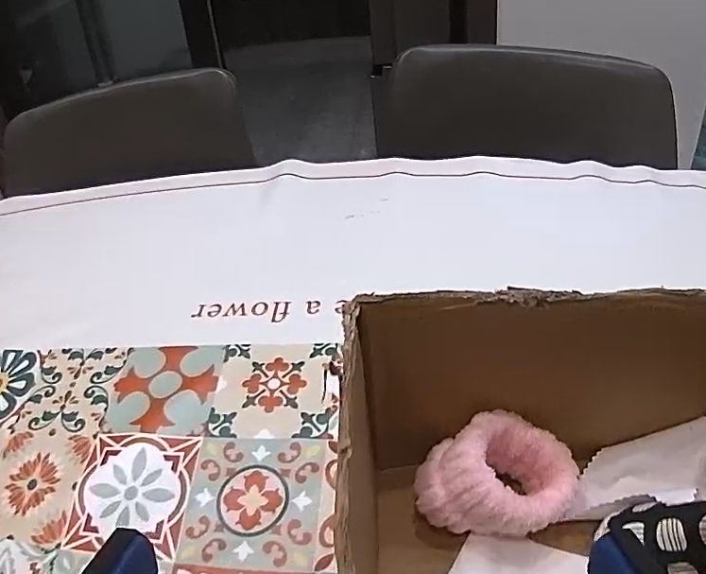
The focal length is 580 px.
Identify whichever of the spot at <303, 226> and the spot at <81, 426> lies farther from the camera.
the spot at <303, 226>
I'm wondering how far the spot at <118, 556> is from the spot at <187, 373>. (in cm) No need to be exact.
approximately 38 cm
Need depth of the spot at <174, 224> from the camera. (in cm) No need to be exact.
approximately 63 cm
